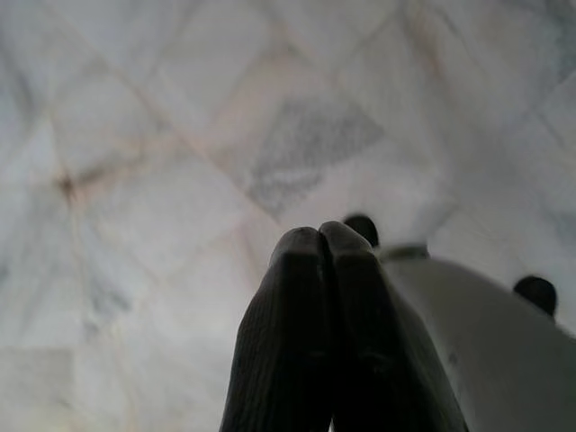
Point (167, 163) from the pale marble floor @ (163, 163), distance? Roughly 1 centimeter.
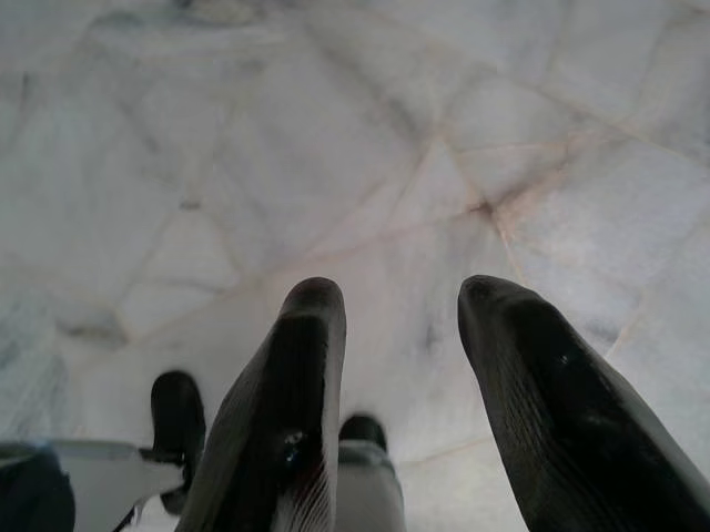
Point (433, 210) from the pale floor tiles @ (333, 132), distance? Roughly 21 centimeters.
